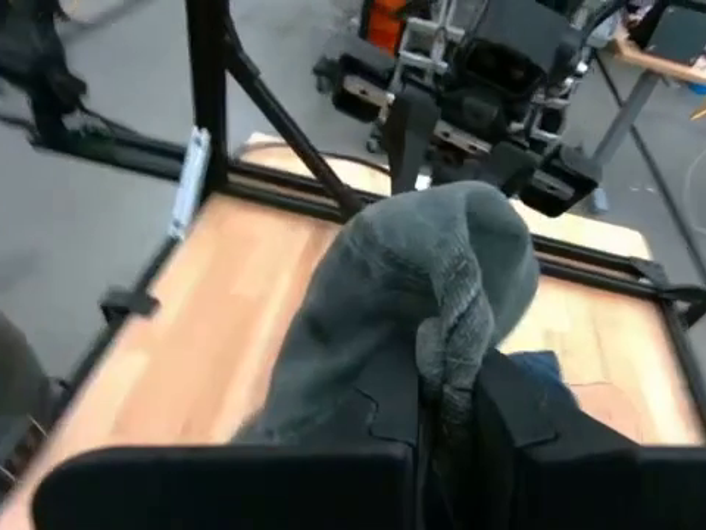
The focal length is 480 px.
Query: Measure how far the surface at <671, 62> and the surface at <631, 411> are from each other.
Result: 74.0 inches
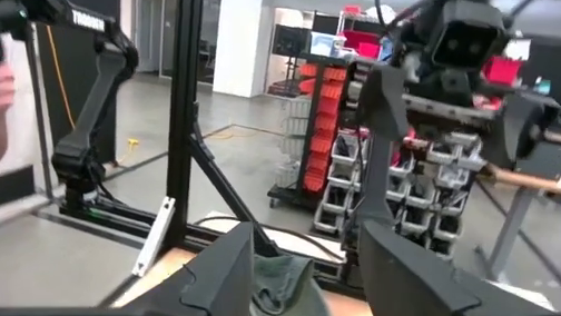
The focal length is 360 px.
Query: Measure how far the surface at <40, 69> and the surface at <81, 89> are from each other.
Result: 11.9 inches
